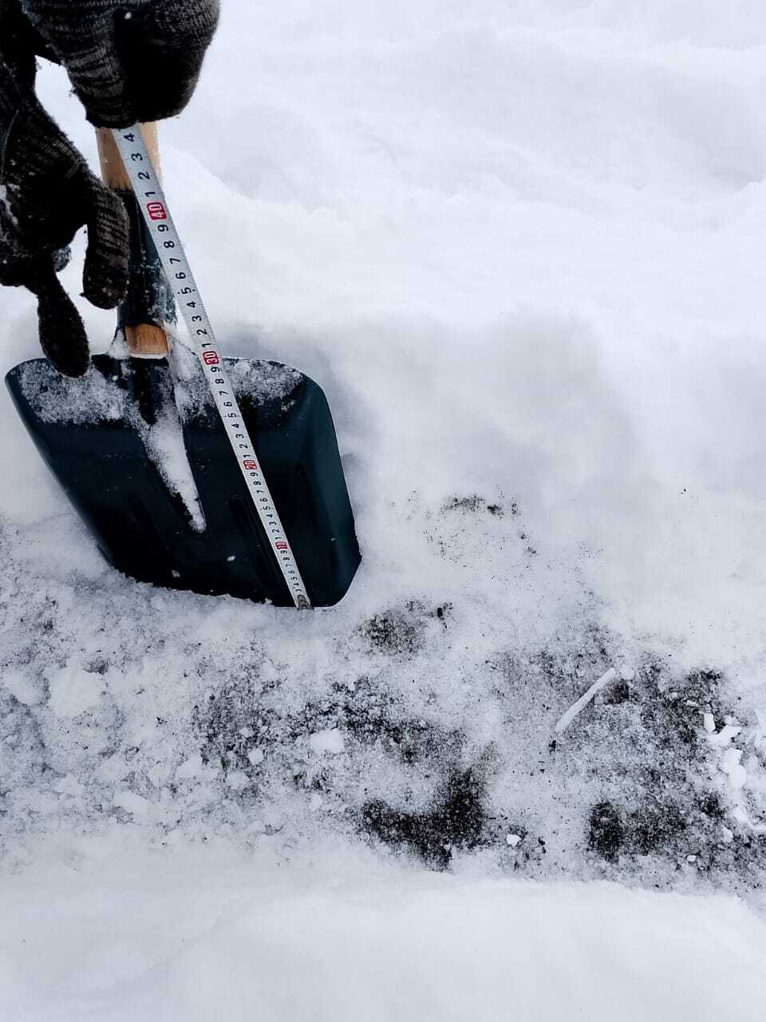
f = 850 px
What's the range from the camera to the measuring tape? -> 72.2 centimeters
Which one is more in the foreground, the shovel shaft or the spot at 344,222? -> the shovel shaft
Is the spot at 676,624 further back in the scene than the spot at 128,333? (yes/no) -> yes
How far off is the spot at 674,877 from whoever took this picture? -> 80.7 centimeters
